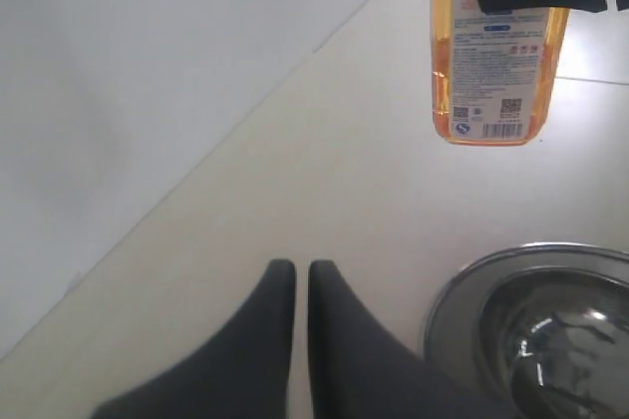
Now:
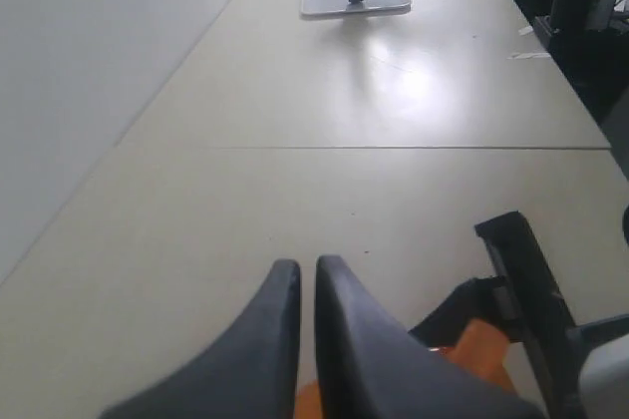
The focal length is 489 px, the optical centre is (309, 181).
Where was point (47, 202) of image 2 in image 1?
[273, 80]
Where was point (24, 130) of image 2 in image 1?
[271, 18]
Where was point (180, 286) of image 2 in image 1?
[379, 143]
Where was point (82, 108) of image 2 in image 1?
[302, 16]
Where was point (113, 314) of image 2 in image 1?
[329, 153]
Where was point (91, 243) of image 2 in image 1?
[305, 113]
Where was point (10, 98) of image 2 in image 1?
out of view
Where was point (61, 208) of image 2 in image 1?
[279, 90]
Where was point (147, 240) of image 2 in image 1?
[348, 115]
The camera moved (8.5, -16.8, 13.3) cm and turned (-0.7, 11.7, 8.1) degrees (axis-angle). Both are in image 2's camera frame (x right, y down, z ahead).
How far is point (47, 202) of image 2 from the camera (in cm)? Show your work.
In image 1: (273, 80)
Lens distortion: small
With the camera's turn undone = (273, 80) rotated by (0.7, -11.7, -8.1) degrees = (154, 83)
Parallax in y = 83 - 202 = -119 px
Pixels from centre = 83 - 181 = -98 px
Depth = (focal length × move down - pixels from centre × move ahead) / parallax = (489 × (-16.8) - (-98) × 13.3) / (-119) = (-8215.2 - (-1303.4)) / (-119) = -6911.8 / (-119) = 58.1 cm
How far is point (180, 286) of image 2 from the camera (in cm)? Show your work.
In image 1: (379, 143)
Lens distortion: small
With the camera's turn undone = (379, 143) rotated by (0.7, -11.7, -8.1) degrees = (273, 135)
Parallax in y = 135 - 286 = -151 px
Pixels from centre = 135 - 181 = -46 px
Depth = (focal length × move down - pixels from centre × move ahead) / parallax = (489 × (-16.8) - (-46) × 13.3) / (-151) = (-8215.2 - (-611.8)) / (-151) = -7603.4 / (-151) = 50.4 cm
